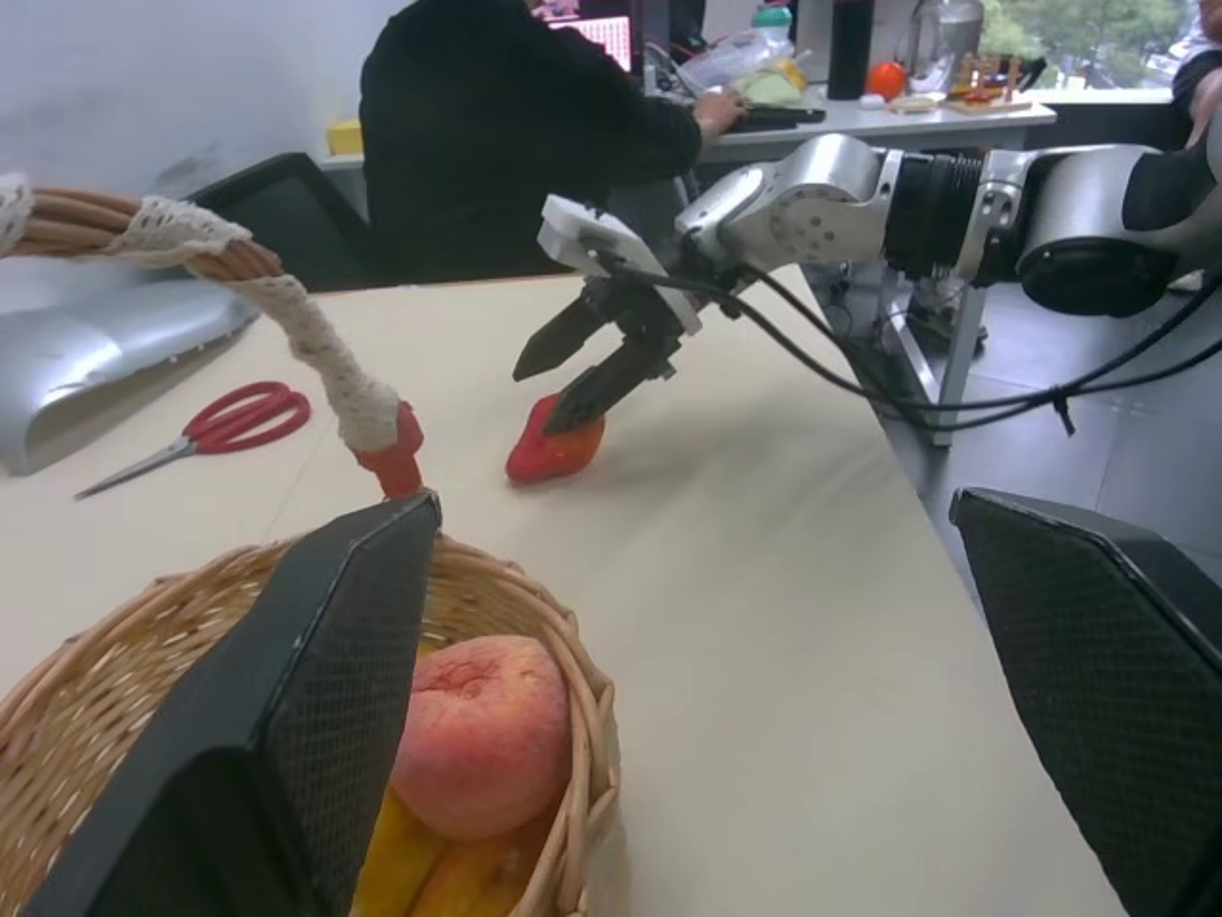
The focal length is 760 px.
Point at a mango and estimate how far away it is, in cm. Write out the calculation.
Position in the image: (556, 442)
Edges: (523, 430), (589, 464)
Span in the image = sqrt((589 - 523)^2 + (464 - 430)^2) = 74 px
Physical span ≈ 4.7 cm
Depth = focal length * physical span / span in the image = 760 * 4.7 / 74 = 48.3 cm
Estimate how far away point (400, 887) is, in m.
0.224
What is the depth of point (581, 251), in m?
0.386
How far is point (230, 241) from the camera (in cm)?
17.2
